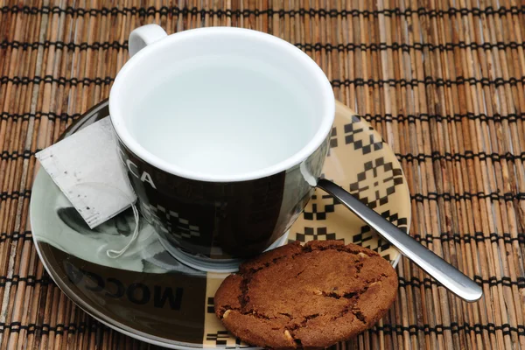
Q1. The spot at pixel (14, 103) closer than 240 mm to the lens? Write 1 for yes and 0 for no.
A1. 0

Q2. What's the distance from my viewpoint to the tea bag @ (90, 172)? No need to be exact. Tell me briefly.
A2. It's about 420 mm away.

Q3. between the tea bag string @ (136, 222) and the white cup lip @ (230, 178) which is further from camera
Tell me briefly.
A3. The tea bag string sits farther back.

Q4. depth of the spot at pixel (403, 104)
No need to be exact. Tell me briefly.
A4. It's about 505 mm away.

Q5. What's the camera-distance offset of the spot at pixel (453, 150) beyond the spot at pixel (322, 257)? No need to be exact. Tell me briefly.
A5. 94 mm more distance.

Q6. The white cup lip @ (230, 178) and the tea bag string @ (136, 222): distance? No need to be exact. Tell me briefly.
A6. Estimated: 77 mm.

